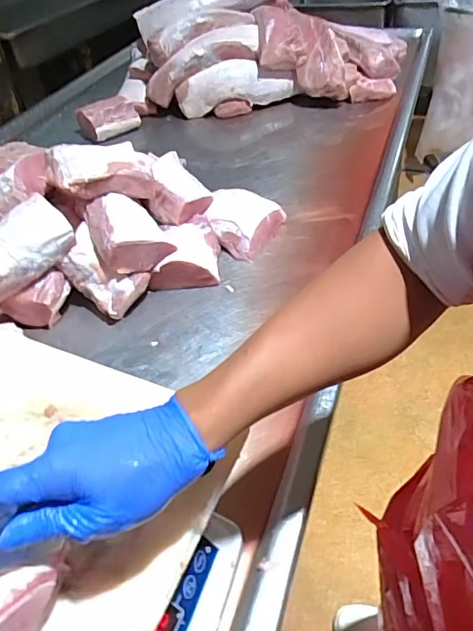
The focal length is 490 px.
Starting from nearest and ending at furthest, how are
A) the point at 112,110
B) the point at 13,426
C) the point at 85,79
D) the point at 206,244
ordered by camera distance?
the point at 13,426
the point at 206,244
the point at 112,110
the point at 85,79

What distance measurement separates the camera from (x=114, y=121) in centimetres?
133.3

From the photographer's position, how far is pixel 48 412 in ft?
1.686

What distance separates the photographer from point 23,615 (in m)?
0.351

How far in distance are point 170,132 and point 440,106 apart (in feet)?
5.111

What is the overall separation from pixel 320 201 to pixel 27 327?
2.049ft

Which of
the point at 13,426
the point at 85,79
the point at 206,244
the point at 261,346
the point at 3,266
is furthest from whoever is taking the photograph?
the point at 85,79

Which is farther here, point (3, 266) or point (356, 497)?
point (356, 497)

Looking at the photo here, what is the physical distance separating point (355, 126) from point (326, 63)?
216mm

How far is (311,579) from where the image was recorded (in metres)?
1.332

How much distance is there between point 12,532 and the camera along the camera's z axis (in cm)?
32.6

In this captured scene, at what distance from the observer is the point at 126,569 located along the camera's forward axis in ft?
1.326

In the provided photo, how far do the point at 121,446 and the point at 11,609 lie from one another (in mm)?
120

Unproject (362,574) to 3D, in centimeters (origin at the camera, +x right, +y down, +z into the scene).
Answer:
(32.6, 65.7, 132.9)

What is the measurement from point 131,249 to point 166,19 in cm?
100.3

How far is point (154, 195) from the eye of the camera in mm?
875

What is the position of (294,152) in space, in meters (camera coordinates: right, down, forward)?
(0.157, -0.445, 1.274)

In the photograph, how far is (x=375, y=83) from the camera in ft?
4.426

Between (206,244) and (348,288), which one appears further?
(206,244)

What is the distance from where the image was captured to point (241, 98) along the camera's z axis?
1.342 meters

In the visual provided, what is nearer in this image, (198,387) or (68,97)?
(198,387)

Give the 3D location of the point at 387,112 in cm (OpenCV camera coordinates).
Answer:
(46.1, -61.9, 140.4)

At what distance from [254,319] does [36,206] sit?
41.2 centimetres
